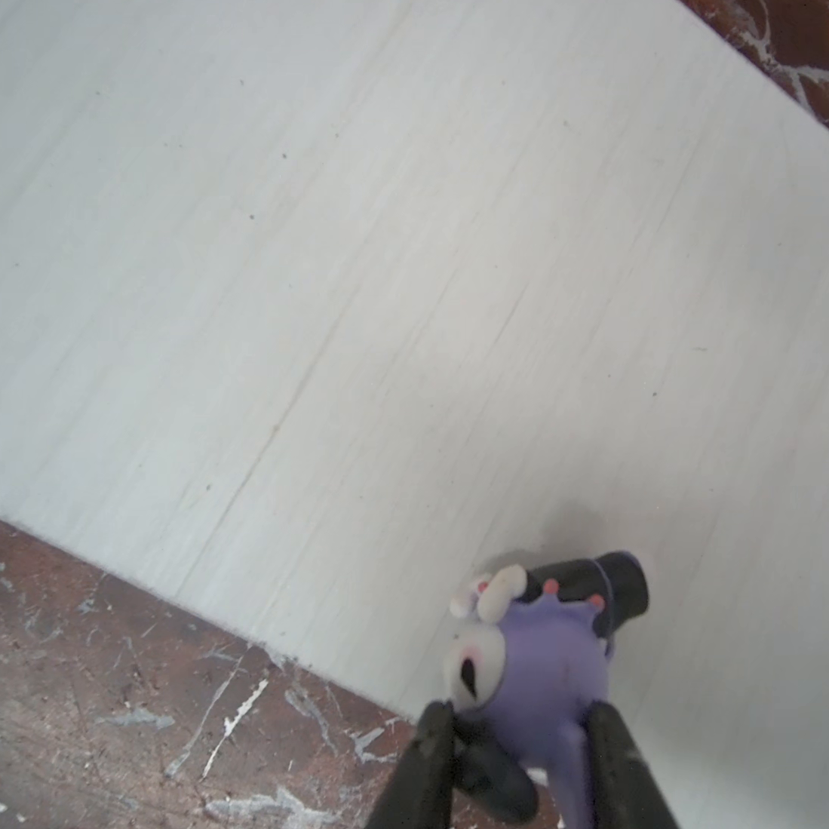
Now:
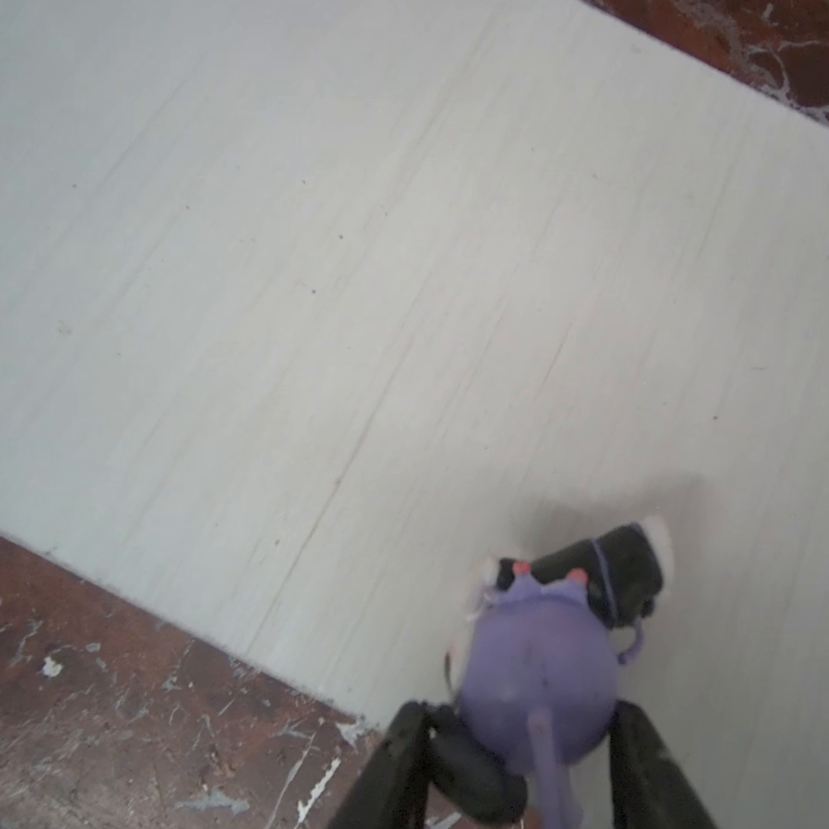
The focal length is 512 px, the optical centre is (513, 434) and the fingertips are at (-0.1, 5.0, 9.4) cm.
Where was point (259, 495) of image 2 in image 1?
[187, 437]
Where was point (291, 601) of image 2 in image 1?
[223, 548]
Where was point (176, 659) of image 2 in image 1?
[93, 582]
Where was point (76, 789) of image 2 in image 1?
out of view
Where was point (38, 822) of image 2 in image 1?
out of view
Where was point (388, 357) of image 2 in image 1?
[334, 300]
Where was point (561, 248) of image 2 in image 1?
[524, 201]
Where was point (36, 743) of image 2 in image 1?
out of view
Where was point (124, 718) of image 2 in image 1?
[35, 638]
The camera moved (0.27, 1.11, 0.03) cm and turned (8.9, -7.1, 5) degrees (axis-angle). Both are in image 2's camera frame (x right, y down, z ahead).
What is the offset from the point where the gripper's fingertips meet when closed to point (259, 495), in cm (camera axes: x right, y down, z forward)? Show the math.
In image 1: (187, 437)
Lens distortion: small
Corrected for the turn = (187, 437) rotated by (-8.9, 7.1, -5) degrees = (270, 539)
Disparity in y = 539 - 495 = 44 px
Pixels from centre = 539 - 434 = 105 px
Depth = (focal length · move down - pixels from centre · move ahead) / disparity = (512 · 1.11 - 105 · 0.03) / 44 = (568.32 - 3.15) / 44 = 565.17 / 44 = 12.8 cm
Right of the camera = (x - centre x) · depth / focal length = (259 - 513) · 12.8 / 512 = -6.4 cm
Down from the camera = (y - centre y) · depth / focal length = (495 - 434) · 12.8 / 512 = 1.5 cm
From the fingertips = (right, down, depth) - fingertips = (-6.4, 1.5, 12.8) - (-0.1, 5.0, 9.4) = (-6.3, -3.5, 3.4) cm
Between the fingers? no
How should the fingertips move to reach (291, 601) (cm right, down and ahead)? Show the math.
In image 1: (223, 548)
Lens distortion: small
Corrected for the turn = (223, 548) rotated by (-8.9, 7.1, -5) degrees = (304, 648)
Disparity in y = 648 - 601 = 47 px
Pixels from centre = 648 - 434 = 214 px
Depth = (focal length · move down - pixels from centre · move ahead) / disparity = (512 · 1.11 - 214 · 0.03) / 47 = (568.32 - 6.42) / 47 = 561.9 / 47 = 12.0 cm
Right of the camera ≈ -5.2 cm
Down from the camera ≈ 3.7 cm
From the fingertips = (right, down, depth) - fingertips = (-5.2, 3.7, 12.0) - (-0.1, 5.0, 9.4) = (-5.1, -1.3, 2.6) cm
Between the fingers? no
